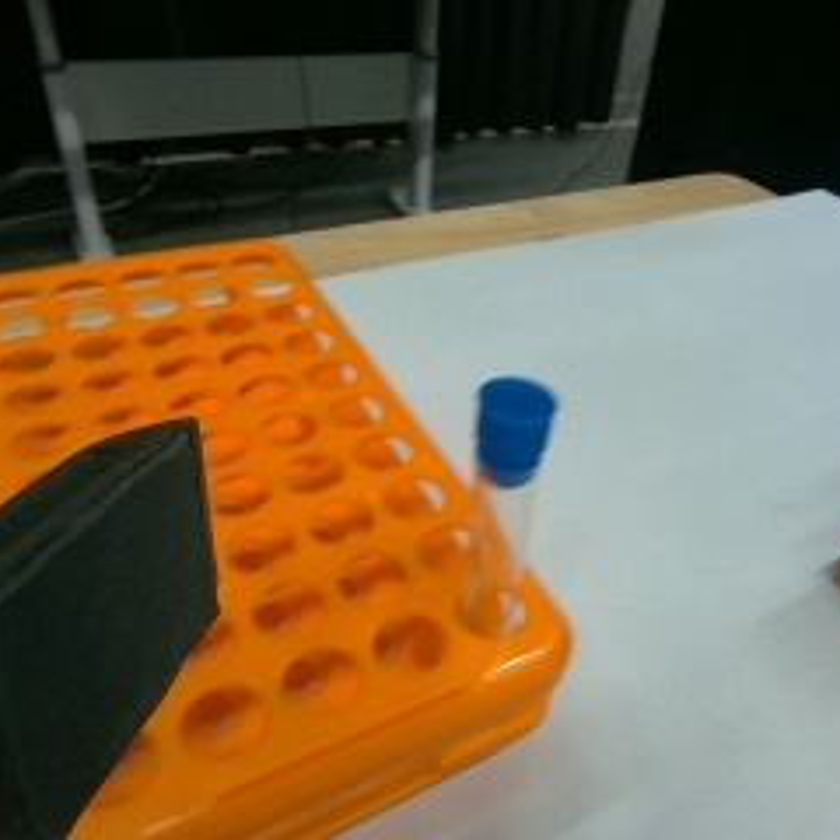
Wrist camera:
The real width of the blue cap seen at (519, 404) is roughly 1.4 centimeters.
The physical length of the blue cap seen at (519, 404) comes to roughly 2.3 centimeters.
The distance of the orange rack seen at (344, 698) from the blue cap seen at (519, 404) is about 8.0 centimeters.
